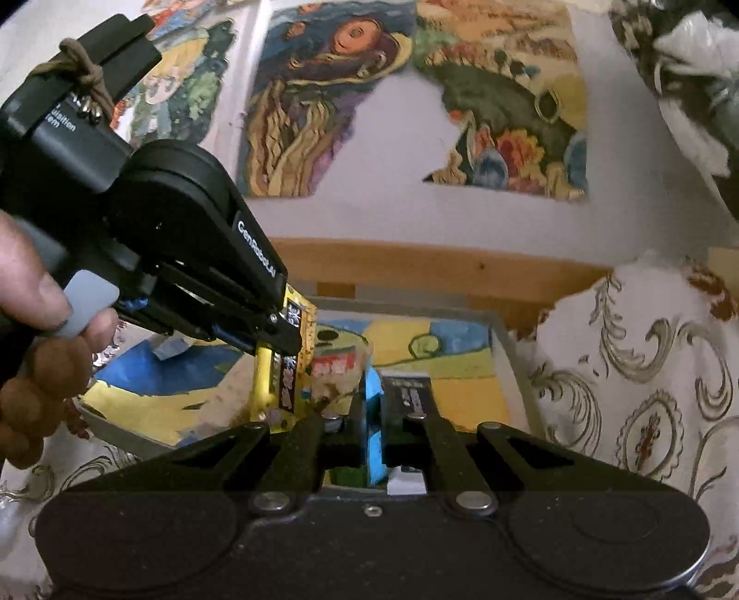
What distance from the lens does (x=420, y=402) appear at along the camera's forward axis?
0.25 m

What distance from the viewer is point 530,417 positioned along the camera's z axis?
8.81 inches

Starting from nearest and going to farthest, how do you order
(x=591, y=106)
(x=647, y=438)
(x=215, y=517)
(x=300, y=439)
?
1. (x=215, y=517)
2. (x=300, y=439)
3. (x=647, y=438)
4. (x=591, y=106)

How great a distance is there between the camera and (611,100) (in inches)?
14.12

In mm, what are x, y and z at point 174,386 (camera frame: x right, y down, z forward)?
(-191, 66, 288)

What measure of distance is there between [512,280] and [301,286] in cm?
26.4

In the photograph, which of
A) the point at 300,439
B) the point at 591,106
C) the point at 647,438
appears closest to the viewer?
the point at 300,439

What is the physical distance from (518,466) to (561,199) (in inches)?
18.42

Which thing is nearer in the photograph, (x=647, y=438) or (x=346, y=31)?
(x=647, y=438)

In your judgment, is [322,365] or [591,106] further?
[591,106]

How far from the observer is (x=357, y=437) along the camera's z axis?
0.296 ft

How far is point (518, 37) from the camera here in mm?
367

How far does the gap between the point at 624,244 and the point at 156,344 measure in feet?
2.05

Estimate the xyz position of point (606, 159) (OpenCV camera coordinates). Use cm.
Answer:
(34.5, -23.6, 38.7)

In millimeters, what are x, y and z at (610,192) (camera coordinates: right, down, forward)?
(350, -185, 398)

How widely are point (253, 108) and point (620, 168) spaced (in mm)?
582

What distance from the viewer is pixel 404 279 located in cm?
41.6

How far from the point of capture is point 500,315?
0.40m

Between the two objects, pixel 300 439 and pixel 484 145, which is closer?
pixel 300 439

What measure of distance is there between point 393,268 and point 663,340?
0.31m

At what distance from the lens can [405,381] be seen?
1.008 ft

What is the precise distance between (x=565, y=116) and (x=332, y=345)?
1.509 ft

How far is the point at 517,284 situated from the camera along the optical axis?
387 mm
